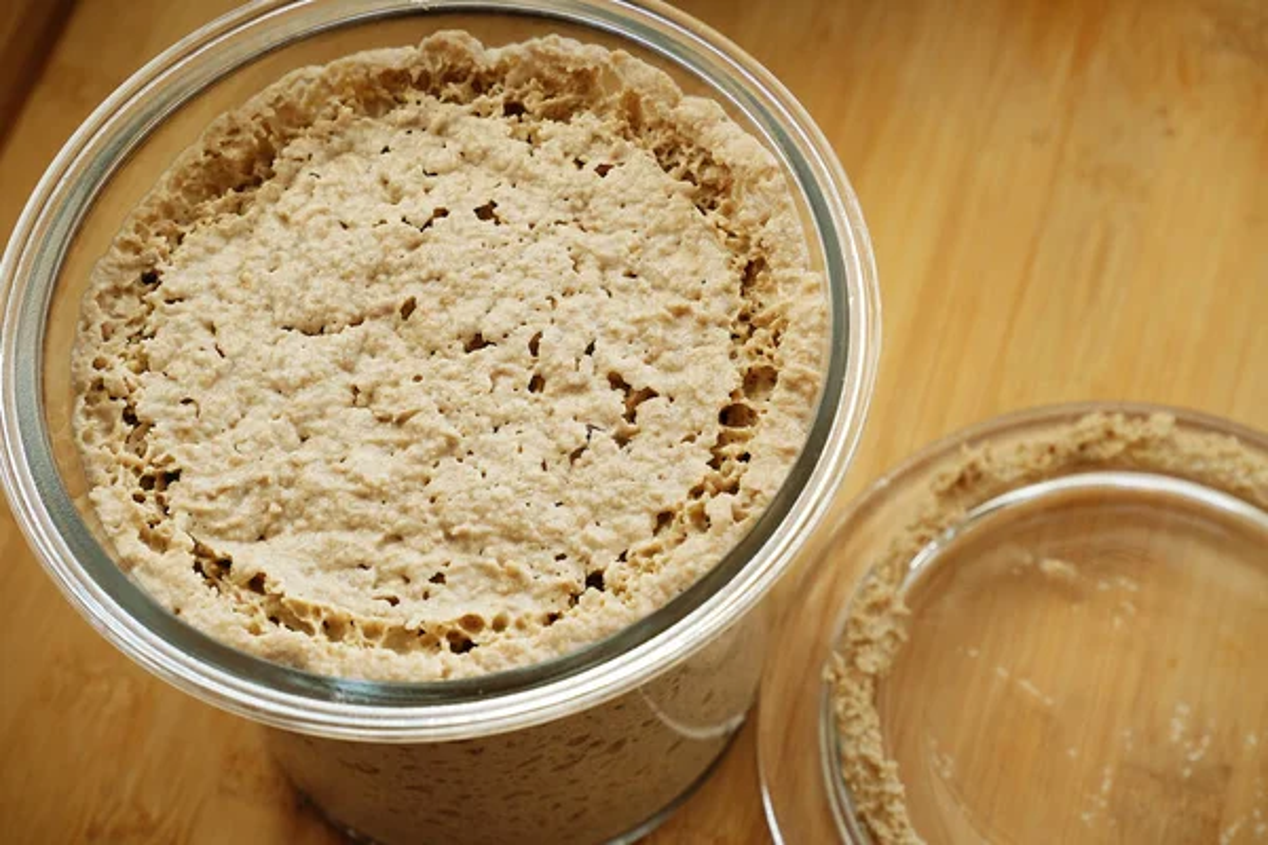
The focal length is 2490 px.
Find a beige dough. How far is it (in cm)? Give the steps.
Position in the image: (449, 358)
Edge pixels: (87, 472), (804, 243)
Apparent size = √((804 − 87)² + (472 − 243)²) = 753 px
True size ≈ 9.0 cm
Depth = focal length × true size ÷ apparent size = 2490 × 9.0 ÷ 753 = 29.8 cm
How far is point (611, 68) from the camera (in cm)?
31.4
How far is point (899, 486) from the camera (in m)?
0.35
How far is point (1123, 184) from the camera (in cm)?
37.1
